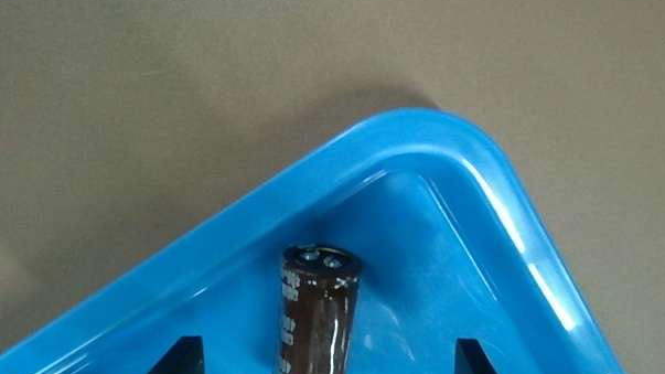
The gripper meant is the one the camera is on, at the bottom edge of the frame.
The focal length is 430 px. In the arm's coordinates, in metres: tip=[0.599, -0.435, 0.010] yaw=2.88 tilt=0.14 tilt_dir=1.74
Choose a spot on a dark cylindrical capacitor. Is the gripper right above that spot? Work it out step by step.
Dark cylindrical capacitor: at (320, 273)
Going straight down, the gripper lands at: (329, 361)
Gap right in the picture ≈ -0.001 m
Gap up in the picture ≈ 0.042 m
Picture right, in the arm's axes = (cos(yaw), sin(yaw)) = (cos(2.88), sin(2.88)) = (-0.966, 0.259)
Picture up, in the arm's axes = (-sin(yaw), cos(yaw)) = (-0.259, -0.966)
Move = gap right × picture right + gap up × picture up = -0.001 × (-0.966, 0.259) + 0.042 × (-0.259, -0.966) = (-0.010, -0.041) m
Goal = tip + move = (0.599, -0.435) + (-0.010, -0.041) = (0.589, -0.476) m
Length of the move = √((-0.010)² + (-0.041)²) = 0.042 m
Lined up (within 0.02 m)? 0.042 ≥ 0.02, so no
